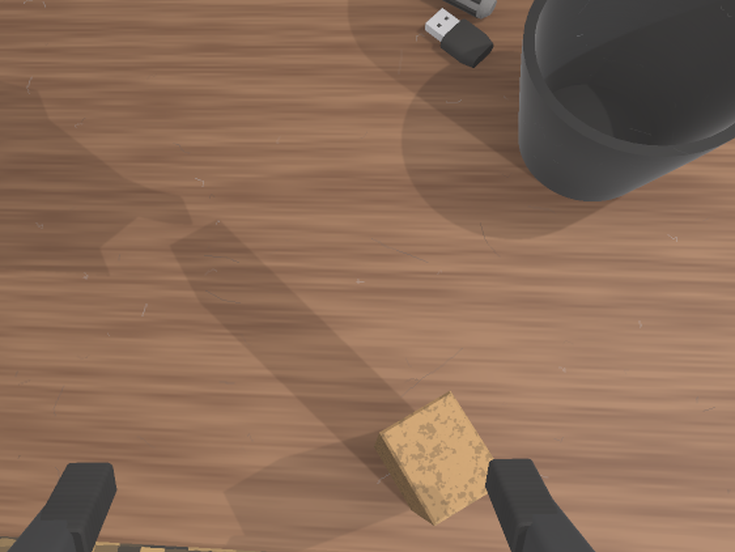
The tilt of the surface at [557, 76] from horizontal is 77 deg.
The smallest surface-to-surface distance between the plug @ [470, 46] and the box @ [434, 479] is 165 millimetres.
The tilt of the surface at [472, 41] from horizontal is 2 deg.
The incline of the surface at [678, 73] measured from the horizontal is 77 deg.
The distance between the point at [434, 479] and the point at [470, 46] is 209 millimetres.
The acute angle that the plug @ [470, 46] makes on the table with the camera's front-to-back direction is 47 deg.
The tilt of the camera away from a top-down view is 19 deg.
